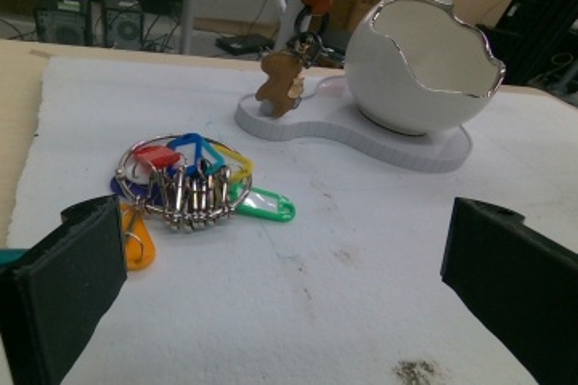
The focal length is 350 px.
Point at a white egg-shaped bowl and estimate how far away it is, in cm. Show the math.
Pixel: (424, 71)
Opposite edges: (368, 117), (463, 22)
Apparent size = √((463 − 368)² + (117 − 22)²) = 134 px
Actual size ≈ 13.2 cm
Distance = focal length × actual size / apparent size = 350 × 13.2 / 134 = 34.5 cm
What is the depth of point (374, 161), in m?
0.314
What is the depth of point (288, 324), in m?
0.174
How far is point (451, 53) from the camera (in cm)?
34.4
